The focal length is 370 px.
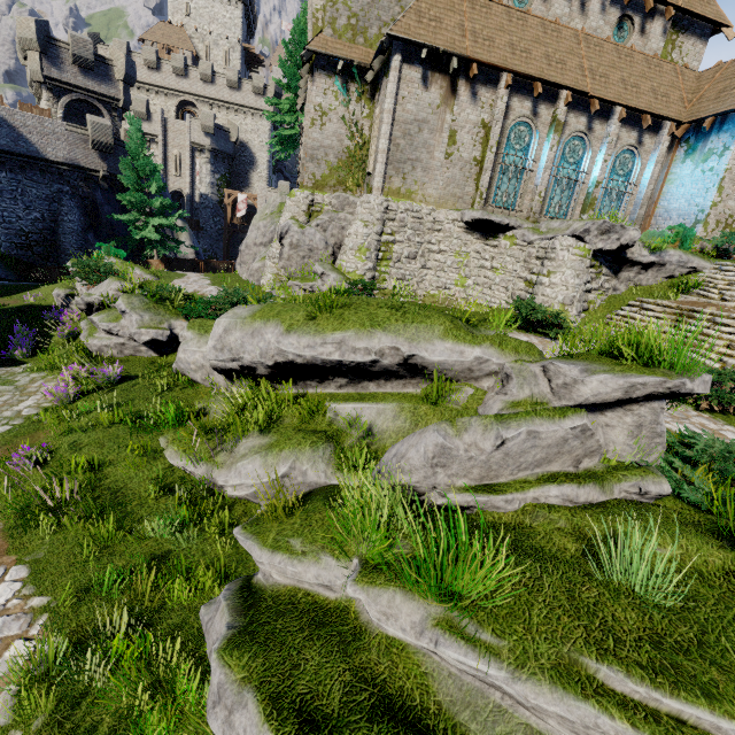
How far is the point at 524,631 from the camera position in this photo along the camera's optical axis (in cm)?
272

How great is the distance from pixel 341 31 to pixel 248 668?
22554 millimetres

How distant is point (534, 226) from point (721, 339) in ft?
25.8

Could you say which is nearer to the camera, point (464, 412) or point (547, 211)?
point (464, 412)

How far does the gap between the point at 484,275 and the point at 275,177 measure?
198 ft

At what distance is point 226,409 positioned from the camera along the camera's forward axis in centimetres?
845

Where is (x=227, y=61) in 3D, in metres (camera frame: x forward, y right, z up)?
(53.91, -20.47, 44.89)

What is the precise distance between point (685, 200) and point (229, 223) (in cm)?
4609

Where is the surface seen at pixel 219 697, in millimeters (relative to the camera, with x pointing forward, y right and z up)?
(2953, -1186, -2653)

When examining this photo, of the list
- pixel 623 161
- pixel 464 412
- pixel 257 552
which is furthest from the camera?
pixel 623 161

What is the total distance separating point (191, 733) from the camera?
3.80 m

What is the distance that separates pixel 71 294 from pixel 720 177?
30404 mm

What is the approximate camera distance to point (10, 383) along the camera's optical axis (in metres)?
10.1

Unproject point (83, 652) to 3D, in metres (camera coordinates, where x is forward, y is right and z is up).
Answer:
(4.34, -3.36, -3.37)

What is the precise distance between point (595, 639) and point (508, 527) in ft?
5.15

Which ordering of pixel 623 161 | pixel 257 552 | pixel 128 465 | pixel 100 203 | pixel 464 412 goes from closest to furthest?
pixel 257 552, pixel 464 412, pixel 128 465, pixel 623 161, pixel 100 203

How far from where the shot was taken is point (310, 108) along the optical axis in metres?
17.7

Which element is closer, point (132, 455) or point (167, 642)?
point (167, 642)

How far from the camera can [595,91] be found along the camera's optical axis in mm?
16625

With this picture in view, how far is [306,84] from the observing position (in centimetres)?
1920

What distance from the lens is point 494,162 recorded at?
1716 cm

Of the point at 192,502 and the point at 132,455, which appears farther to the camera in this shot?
the point at 132,455

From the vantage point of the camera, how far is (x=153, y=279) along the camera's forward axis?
1819 cm
